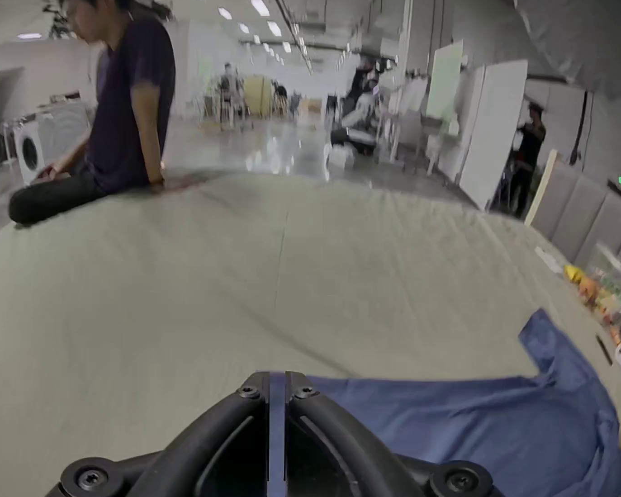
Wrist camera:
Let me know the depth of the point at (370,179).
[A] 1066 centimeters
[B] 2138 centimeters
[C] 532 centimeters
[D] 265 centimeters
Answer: [D] 265 centimeters
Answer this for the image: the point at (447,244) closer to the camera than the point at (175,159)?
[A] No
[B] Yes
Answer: [B] Yes
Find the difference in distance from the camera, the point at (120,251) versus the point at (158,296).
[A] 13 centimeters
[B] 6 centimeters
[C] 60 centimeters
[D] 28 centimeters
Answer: [B] 6 centimeters
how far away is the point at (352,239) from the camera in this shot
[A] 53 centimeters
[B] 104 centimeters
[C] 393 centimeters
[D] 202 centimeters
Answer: [A] 53 centimeters
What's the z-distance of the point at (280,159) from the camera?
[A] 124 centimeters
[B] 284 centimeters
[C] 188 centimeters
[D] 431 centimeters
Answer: [B] 284 centimeters
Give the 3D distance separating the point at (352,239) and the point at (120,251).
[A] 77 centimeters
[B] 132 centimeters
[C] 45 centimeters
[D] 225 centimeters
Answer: [C] 45 centimeters
